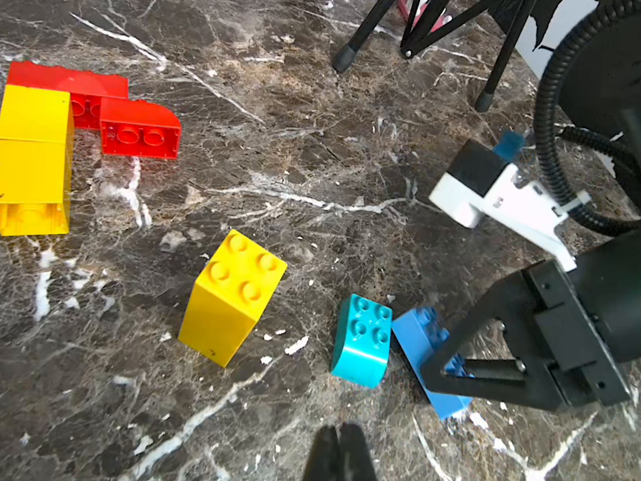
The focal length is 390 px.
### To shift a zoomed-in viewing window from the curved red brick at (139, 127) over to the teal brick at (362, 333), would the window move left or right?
Right.

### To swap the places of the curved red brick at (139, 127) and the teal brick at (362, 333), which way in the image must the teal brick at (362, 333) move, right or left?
Left.

